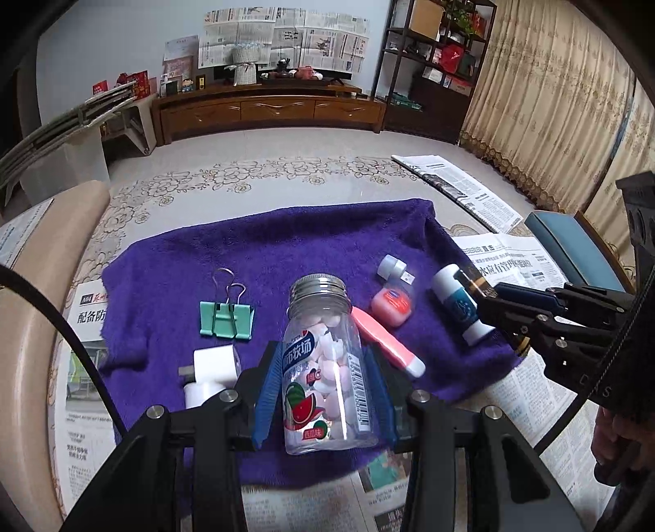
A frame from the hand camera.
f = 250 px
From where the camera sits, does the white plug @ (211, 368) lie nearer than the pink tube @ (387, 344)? yes
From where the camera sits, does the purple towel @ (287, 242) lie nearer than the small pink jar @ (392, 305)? no
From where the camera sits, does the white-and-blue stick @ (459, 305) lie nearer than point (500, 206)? yes
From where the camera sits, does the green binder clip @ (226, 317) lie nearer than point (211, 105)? yes
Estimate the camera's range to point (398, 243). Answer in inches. 11.1 in
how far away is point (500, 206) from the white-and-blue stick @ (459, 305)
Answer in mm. 394 mm
